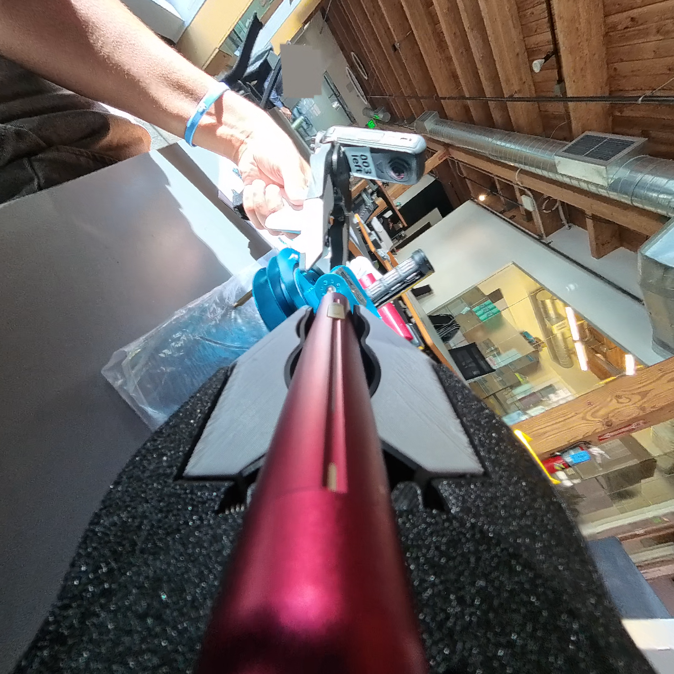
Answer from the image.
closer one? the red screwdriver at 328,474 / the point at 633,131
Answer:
The red screwdriver at 328,474
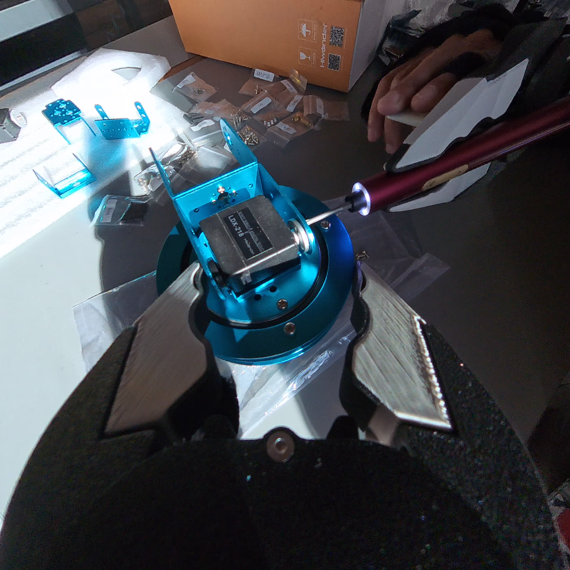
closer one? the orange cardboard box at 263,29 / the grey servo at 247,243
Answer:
The grey servo
